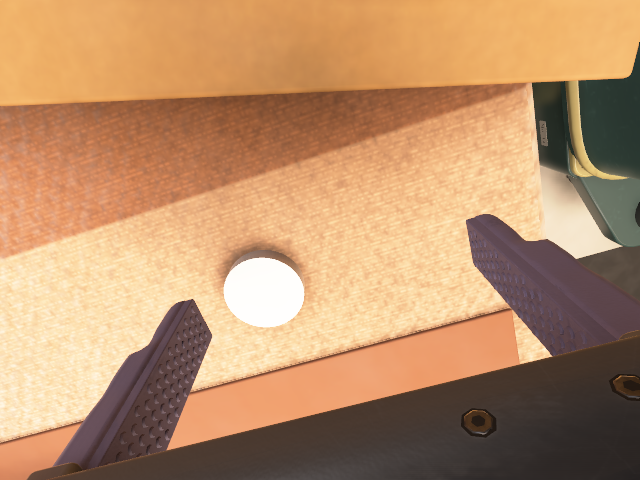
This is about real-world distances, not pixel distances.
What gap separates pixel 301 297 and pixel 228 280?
1.60 inches

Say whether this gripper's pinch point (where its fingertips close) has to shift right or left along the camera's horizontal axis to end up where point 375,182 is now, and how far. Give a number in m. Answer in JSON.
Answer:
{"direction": "right", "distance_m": 0.024}

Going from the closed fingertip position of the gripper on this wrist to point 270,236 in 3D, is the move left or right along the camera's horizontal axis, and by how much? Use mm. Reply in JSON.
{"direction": "left", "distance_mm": 31}

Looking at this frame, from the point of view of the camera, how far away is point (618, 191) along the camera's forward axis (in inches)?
29.17

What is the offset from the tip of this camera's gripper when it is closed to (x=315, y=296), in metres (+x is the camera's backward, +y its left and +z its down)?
(-0.068, 0.007, 0.016)

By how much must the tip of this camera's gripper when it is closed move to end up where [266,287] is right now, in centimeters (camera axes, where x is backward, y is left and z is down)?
(-5.4, 3.4, 0.9)

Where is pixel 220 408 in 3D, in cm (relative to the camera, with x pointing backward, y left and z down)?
(-24.9, 6.6, 11.1)

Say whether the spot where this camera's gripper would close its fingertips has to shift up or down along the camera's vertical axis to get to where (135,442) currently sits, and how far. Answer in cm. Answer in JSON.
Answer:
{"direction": "down", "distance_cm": 3.7}

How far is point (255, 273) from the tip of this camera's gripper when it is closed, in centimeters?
6.4

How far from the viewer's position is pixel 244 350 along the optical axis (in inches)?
9.23

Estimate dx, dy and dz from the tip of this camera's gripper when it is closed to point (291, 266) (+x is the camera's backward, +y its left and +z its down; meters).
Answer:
(-0.052, 0.020, -0.002)

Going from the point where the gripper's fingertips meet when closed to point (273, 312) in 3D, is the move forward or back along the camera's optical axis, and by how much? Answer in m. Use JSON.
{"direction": "forward", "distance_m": 0.060}

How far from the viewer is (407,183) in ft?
0.64

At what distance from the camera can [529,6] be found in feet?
0.40

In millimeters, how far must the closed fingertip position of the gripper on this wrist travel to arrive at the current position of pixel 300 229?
58

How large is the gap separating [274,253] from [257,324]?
0.142 ft

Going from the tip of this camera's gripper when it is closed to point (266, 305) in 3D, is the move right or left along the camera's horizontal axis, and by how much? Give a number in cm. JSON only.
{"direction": "left", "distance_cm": 3.4}

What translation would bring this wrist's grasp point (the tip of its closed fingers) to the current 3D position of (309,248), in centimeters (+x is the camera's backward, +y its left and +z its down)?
(-5.6, 1.0, -1.2)

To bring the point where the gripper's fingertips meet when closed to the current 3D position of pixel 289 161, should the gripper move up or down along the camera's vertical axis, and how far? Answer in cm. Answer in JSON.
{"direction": "up", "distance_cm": 5.6}

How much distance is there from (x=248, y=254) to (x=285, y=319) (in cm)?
4.3
